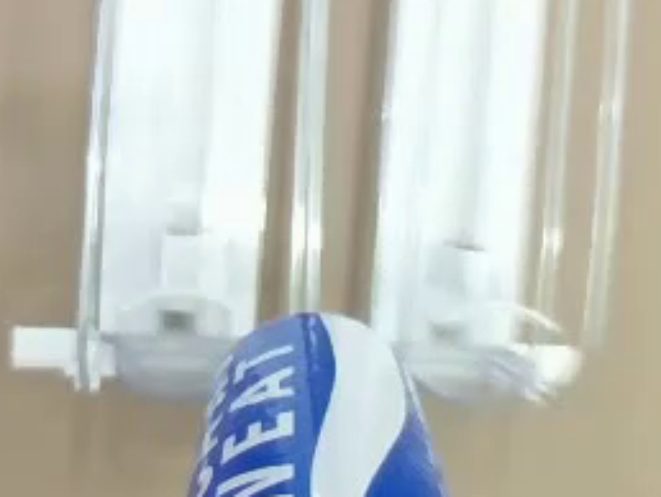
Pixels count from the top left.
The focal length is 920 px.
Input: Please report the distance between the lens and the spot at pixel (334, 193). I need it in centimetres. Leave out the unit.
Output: 39.2
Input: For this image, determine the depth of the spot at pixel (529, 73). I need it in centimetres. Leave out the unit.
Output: 40.1
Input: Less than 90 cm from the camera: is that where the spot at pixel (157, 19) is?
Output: Yes.
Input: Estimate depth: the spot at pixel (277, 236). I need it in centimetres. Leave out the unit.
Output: 39.0
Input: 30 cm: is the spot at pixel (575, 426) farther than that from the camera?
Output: Yes.
